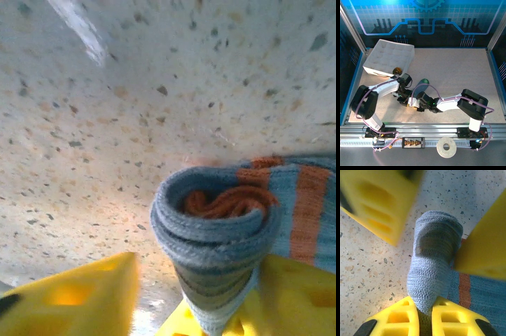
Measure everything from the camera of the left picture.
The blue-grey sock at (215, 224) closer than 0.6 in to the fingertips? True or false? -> false
